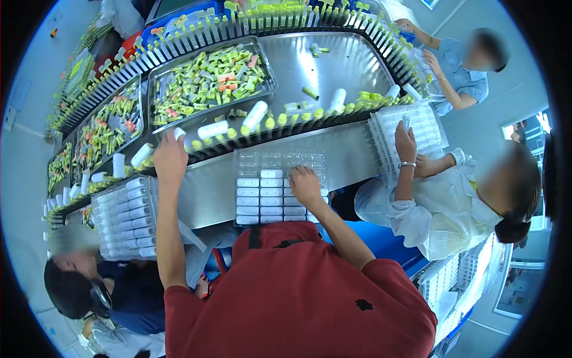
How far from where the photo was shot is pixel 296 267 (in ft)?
1.104

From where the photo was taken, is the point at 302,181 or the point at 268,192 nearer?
the point at 302,181

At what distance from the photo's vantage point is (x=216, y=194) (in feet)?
2.086

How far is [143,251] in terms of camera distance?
43.4 centimetres

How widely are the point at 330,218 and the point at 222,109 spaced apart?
1.856 feet

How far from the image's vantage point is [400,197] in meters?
0.494

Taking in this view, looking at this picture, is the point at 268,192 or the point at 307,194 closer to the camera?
the point at 307,194

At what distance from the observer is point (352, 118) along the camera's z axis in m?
0.657

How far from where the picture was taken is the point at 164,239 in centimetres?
34.7

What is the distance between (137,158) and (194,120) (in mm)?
332

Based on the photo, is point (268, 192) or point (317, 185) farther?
point (268, 192)

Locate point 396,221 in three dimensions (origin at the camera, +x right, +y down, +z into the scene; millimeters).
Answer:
(375, 145, 482)

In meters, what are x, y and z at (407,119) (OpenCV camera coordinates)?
(0.407, -0.177, 0.452)

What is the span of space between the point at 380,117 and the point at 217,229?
93.1 cm

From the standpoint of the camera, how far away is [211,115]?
67.9cm

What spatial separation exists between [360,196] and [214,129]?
2.670 ft

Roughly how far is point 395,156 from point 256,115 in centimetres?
51.0

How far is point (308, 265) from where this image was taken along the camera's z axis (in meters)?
0.349

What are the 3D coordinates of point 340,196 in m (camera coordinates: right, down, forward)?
(0.488, 0.163, 1.368)

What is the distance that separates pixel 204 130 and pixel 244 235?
0.342m

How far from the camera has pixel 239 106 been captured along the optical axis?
2.266 feet
